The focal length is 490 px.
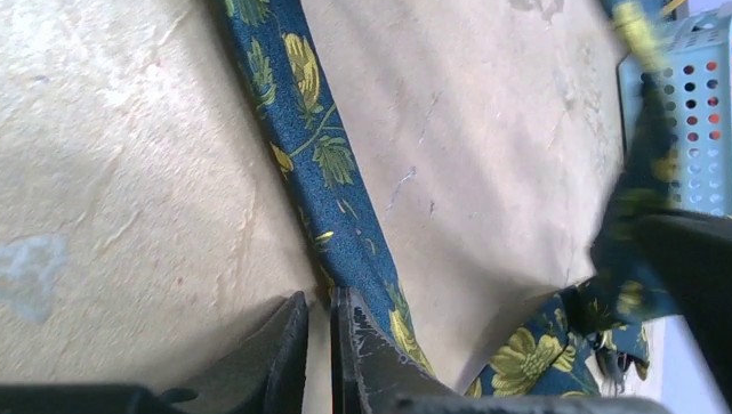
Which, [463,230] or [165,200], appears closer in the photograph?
[165,200]

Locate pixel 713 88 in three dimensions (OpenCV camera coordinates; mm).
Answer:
(286, -98, 411)

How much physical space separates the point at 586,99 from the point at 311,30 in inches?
11.67

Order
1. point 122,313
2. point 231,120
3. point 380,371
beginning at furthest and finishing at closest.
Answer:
point 231,120
point 122,313
point 380,371

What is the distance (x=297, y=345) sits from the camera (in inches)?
4.45

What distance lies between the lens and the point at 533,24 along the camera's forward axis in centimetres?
29.9

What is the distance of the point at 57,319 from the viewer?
9.8cm

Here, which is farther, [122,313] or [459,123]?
[459,123]

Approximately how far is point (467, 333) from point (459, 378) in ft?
0.069

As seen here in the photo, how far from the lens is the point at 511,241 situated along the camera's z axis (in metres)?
0.275

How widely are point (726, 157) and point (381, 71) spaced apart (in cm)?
38.4

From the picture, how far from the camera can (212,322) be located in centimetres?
12.7

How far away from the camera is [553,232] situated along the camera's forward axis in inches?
12.91

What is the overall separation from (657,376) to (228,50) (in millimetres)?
691

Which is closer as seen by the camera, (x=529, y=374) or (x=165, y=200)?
(x=165, y=200)

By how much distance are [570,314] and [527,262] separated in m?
0.040

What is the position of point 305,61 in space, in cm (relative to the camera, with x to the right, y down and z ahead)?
(-1.8, -4.2, 14.3)

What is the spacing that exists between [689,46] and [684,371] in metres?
0.456

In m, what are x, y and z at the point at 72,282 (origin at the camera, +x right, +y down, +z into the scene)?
(-0.062, 0.016, 0.100)

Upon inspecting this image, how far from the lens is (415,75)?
0.657ft

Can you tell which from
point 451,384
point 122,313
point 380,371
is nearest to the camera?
point 380,371

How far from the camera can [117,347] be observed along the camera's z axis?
107 mm

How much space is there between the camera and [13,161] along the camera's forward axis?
0.092 meters
